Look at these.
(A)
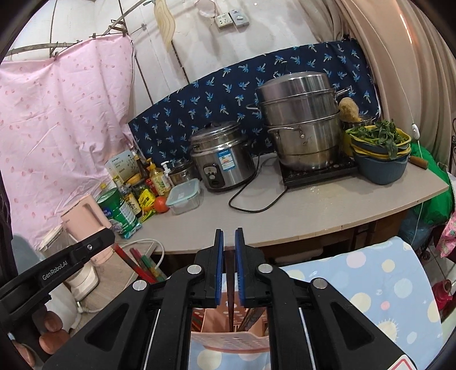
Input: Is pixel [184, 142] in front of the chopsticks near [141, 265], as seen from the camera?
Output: no
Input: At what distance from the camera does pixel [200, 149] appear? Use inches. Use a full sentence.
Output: Pixel [200, 149] lies at roughly 27.2 inches from the camera.
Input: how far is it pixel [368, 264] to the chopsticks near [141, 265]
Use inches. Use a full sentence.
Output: As the crow flies, pixel [368, 264] to the chopsticks near [141, 265] is 17.2 inches.
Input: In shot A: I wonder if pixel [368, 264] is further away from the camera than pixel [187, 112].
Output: no
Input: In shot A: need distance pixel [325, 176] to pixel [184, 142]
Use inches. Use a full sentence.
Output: Pixel [325, 176] and pixel [184, 142] sit about 31.3 inches from each other.
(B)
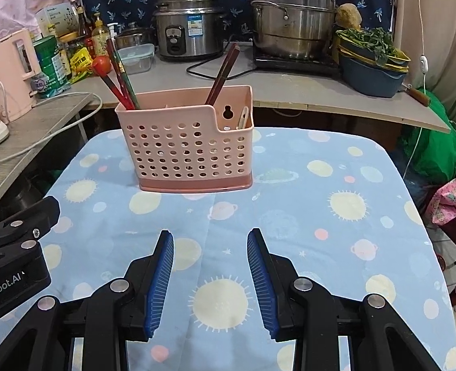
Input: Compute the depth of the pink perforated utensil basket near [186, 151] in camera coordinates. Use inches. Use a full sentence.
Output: Relative to the camera, the pink perforated utensil basket near [186, 151] sits at a depth of 13.7 inches.
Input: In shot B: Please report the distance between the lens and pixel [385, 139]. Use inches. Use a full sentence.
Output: Seen from the camera, pixel [385, 139] lies at a depth of 28.2 inches.
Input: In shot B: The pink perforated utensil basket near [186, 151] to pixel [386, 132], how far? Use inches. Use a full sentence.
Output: The distance separating the pink perforated utensil basket near [186, 151] and pixel [386, 132] is roughly 27.2 inches.
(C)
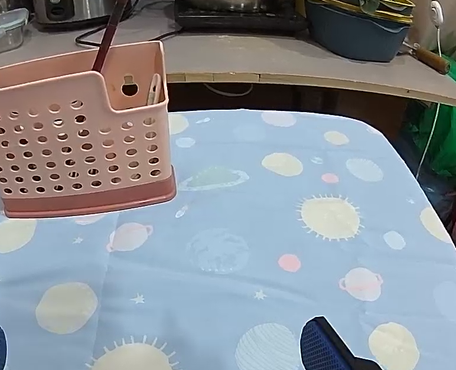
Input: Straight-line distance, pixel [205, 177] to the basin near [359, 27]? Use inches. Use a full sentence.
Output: Taking depth into account, pixel [205, 177] and the basin near [359, 27] are 18.2 inches apart.
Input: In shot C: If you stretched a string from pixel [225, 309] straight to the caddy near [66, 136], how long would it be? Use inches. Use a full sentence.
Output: Taking depth into account, pixel [225, 309] and the caddy near [66, 136] are 7.8 inches apart.
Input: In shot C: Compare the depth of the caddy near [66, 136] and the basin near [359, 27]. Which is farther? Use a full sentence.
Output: Checking the caddy near [66, 136] against the basin near [359, 27], the farther from the camera turns out to be the basin.
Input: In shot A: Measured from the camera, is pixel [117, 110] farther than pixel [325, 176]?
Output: yes
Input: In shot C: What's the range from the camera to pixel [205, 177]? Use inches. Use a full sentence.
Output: Pixel [205, 177] is at a depth of 15.5 inches.
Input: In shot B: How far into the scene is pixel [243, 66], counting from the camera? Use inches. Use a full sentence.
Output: Along the camera's viewing axis, pixel [243, 66] is 29.6 inches out.
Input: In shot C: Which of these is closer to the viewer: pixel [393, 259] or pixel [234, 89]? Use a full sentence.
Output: Between pixel [393, 259] and pixel [234, 89], the lens is nearest to pixel [393, 259].
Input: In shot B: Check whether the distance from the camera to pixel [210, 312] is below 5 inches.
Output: no
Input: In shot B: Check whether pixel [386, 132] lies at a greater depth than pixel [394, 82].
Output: yes
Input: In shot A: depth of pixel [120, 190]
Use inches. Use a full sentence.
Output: The camera sees pixel [120, 190] at a depth of 29.5 inches.
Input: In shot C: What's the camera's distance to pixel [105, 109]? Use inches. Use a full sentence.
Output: Seen from the camera, pixel [105, 109] lies at a depth of 11.3 inches.
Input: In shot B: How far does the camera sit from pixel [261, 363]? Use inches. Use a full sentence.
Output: The camera is separated from pixel [261, 363] by 8.2 inches.
